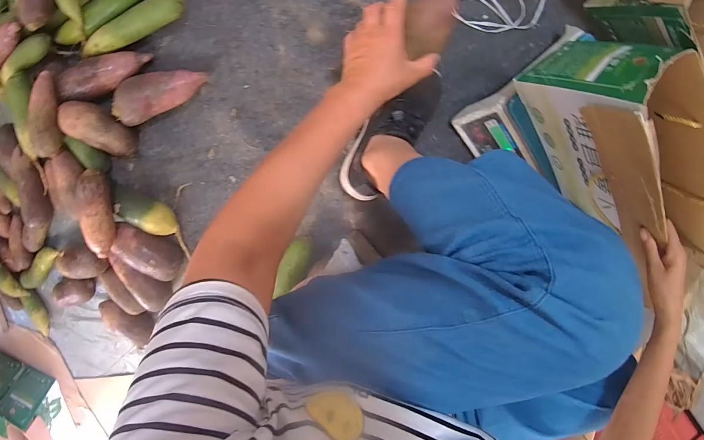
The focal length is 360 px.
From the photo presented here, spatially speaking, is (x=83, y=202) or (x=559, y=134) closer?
(x=559, y=134)

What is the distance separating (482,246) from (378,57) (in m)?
0.23

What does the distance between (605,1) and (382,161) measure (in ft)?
1.84

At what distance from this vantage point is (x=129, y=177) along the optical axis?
582 millimetres

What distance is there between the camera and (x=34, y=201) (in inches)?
19.64

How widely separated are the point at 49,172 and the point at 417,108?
69.2 cm

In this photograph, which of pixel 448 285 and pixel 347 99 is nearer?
pixel 448 285

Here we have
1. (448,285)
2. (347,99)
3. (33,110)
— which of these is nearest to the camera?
(448,285)

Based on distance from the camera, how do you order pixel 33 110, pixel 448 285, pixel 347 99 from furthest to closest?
pixel 33 110, pixel 347 99, pixel 448 285

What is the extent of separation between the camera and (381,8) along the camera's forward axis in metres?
0.36

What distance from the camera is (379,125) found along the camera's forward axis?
1.707ft

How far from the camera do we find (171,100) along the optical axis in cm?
49.7

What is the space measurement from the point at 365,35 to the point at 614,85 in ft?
0.93

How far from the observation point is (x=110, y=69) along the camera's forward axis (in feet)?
1.49

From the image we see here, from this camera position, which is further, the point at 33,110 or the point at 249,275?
the point at 33,110

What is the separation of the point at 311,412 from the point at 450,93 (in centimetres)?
55.5

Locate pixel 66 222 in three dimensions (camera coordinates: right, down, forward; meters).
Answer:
(-0.626, 0.007, 0.607)

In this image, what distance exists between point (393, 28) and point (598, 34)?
1.797 feet

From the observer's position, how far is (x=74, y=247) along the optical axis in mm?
595

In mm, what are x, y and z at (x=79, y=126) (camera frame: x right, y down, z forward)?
(-446, -154, 451)

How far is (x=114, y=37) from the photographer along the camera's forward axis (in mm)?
430

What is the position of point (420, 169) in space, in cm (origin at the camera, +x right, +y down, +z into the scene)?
(7.4, -5.5, 38.3)

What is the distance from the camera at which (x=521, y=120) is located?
1.665 ft
